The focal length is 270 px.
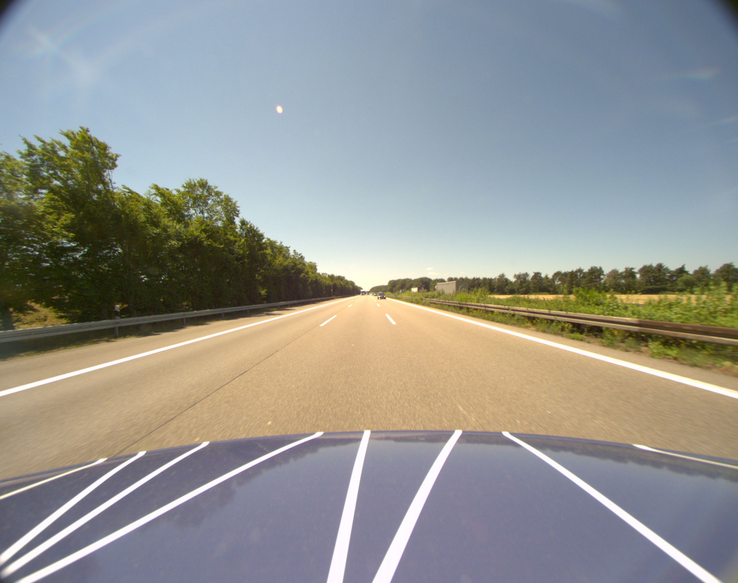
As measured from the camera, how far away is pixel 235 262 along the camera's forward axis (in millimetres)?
23888

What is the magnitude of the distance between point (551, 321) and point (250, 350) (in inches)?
397

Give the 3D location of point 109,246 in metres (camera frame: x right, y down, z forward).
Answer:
(-12.39, -2.14, 12.82)

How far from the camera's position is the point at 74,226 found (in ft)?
37.3

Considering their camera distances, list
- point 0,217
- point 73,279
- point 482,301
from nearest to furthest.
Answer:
point 0,217 < point 73,279 < point 482,301

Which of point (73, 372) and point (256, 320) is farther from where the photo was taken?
point (256, 320)

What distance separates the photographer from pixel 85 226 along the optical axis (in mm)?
11843

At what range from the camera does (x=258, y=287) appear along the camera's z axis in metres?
29.7

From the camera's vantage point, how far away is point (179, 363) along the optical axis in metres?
6.73

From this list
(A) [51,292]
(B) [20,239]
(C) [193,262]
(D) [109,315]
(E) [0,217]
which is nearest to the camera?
(E) [0,217]

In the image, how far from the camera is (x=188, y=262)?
712 inches

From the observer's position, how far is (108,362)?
701cm

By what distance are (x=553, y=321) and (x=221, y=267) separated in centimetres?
2256

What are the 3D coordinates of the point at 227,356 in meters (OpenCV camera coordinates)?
(-3.89, 1.79, 7.32)

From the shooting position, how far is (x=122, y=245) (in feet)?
43.8

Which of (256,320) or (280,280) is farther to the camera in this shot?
(280,280)

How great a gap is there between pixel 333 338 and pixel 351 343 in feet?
3.96

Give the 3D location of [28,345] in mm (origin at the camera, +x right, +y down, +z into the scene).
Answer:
(-12099, 1911, 9435)

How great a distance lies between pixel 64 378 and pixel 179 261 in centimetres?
1491

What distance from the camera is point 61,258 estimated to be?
11070 mm

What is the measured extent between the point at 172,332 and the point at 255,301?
16690 millimetres

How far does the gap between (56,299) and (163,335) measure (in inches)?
158
